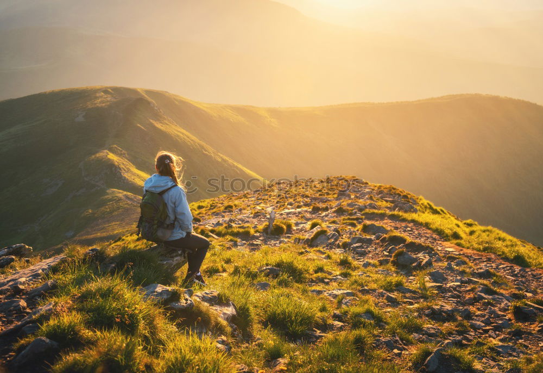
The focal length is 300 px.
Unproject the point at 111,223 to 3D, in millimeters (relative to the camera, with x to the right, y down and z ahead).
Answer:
(-22009, 5119, 41625)

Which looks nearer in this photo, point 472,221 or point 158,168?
point 158,168

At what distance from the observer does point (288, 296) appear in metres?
7.67

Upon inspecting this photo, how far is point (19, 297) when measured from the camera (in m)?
5.50

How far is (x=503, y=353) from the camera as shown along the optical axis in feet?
20.5

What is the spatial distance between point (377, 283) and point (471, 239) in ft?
24.0

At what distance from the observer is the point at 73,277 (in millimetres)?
5738

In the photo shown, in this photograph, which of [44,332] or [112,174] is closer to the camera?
[44,332]

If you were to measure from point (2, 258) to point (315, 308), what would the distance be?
9647mm

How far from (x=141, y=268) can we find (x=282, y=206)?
16.4 m

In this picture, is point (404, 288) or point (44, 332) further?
point (404, 288)

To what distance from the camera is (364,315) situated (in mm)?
7312

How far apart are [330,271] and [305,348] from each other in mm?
5079

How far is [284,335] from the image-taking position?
20.1ft

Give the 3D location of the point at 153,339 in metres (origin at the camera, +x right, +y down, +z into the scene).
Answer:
(-1.78, 2.32, 4.59)

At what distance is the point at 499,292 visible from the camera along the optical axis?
895 cm

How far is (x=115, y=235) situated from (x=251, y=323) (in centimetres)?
3531

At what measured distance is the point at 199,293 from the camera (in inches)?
249

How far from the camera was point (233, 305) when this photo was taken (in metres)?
6.51

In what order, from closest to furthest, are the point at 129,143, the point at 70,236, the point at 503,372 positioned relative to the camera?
the point at 503,372
the point at 70,236
the point at 129,143

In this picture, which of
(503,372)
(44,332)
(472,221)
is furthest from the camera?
(472,221)

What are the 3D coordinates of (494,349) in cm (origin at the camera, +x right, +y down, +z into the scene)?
(472, 344, 639)

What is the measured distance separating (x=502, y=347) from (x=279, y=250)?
7.85 metres
